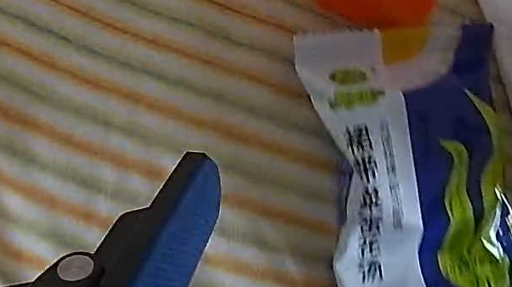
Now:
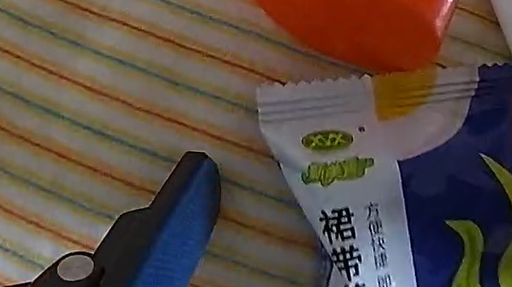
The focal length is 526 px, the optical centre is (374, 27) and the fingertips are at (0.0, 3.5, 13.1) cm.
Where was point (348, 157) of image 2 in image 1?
[364, 88]
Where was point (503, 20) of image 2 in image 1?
out of view
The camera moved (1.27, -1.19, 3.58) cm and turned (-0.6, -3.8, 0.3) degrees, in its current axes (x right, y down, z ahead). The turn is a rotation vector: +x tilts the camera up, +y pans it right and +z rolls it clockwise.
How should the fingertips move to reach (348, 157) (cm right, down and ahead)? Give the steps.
Same point in image 1: (364, 88)
Lens distortion: small
Without the rotation = (364, 88) rotated by (0.6, 3.8, -0.3) degrees = (399, 82)
Parallax in y = 82 - 157 = -75 px
Pixels from centre = 82 - 27 = 55 px
Depth = (focal length * move down - pixels from centre * move ahead) / parallax = (526 * (-1.19) - 55 * 3.58) / (-75) = (-625.94 - 196.9) / (-75) = -822.84 / (-75) = 11.0 cm
Right of the camera = (x - centre x) * depth / focal length = (348 - 374) * 11.0 / 526 = -0.5 cm
Down from the camera = (y - centre y) * depth / focal length = (157 - 27) * 11.0 / 526 = 2.7 cm
From the fingertips = (right, down, depth) - fingertips = (-0.5, 2.7, 11.0) - (0.0, 3.5, 13.1) = (-0.5, -0.8, -2.1) cm
Between the fingers? maybe
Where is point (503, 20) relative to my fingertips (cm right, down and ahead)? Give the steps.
Same point in image 1: out of view, so can't triangulate
Depth by eye ≈ 14.2 cm
Right of the camera = (x - centre x) * depth / focal length = (503 - 374) * 14.2 / 526 = 3.5 cm
Down from the camera = (y - centre y) * depth / focal length = (20 - 27) * 14.2 / 526 = -0.2 cm
From the fingertips = (right, down, depth) - fingertips = (3.5, -0.2, 14.2) - (0.0, 3.5, 13.1) = (3.5, -3.7, 1.1) cm
Between the fingers? no
